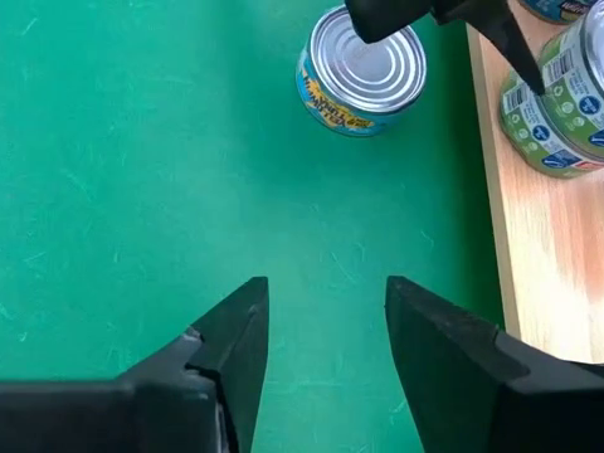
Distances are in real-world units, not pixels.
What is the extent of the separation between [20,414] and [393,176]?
0.909 ft

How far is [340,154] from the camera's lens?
0.28 metres

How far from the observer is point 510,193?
0.26 metres

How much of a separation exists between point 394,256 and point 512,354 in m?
0.21

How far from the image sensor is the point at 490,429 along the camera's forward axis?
6.2 centimetres

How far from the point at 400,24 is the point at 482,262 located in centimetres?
17.9

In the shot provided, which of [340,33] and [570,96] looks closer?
[570,96]

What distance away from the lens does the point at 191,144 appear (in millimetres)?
260

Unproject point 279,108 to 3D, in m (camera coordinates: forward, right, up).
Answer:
(0.282, -0.015, 0.081)

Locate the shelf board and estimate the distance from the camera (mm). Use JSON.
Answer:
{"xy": [540, 252], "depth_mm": 255}

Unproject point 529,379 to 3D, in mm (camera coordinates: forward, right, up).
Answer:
(58, 32, -21)

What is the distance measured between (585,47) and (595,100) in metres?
0.03

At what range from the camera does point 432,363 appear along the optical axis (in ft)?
0.26

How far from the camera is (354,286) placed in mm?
267

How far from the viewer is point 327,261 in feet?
0.87

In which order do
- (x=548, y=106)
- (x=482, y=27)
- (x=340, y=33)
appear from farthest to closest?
(x=340, y=33), (x=548, y=106), (x=482, y=27)

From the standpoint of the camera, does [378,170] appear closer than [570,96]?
No

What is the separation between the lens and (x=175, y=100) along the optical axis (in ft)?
0.87
